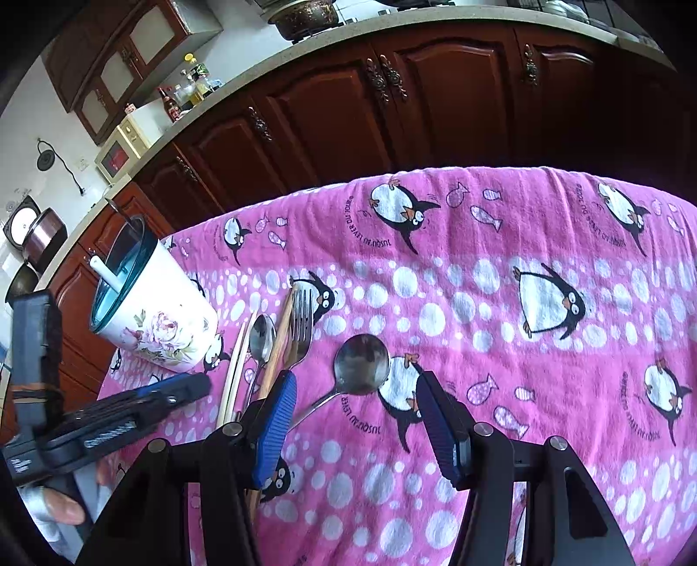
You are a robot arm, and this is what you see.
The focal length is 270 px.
(1) How far does pixel [226, 319] lie from the point of view of this shot? Report lengths in mm. A rough figure will do. Return JSON.
Solution: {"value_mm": 262}
(2) How far off is pixel [255, 123] from pixel [362, 360]? Report lengths in mm. A rough figure will do. Return JSON.
Solution: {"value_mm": 874}
(3) I want to know how far pixel [292, 143] is from pixel [343, 270]. Report lengths in mm. A rough figure will do. Return JSON.
Solution: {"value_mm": 751}
(4) Now determine: pixel [465, 156] or pixel [477, 459], which is farther from the camera? Return JSON.
Solution: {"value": "pixel [465, 156]"}
(5) Give me the range from the camera to pixel [292, 143]. Report lengths in mm. A rough figure will do. Return JSON.
Solution: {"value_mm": 744}
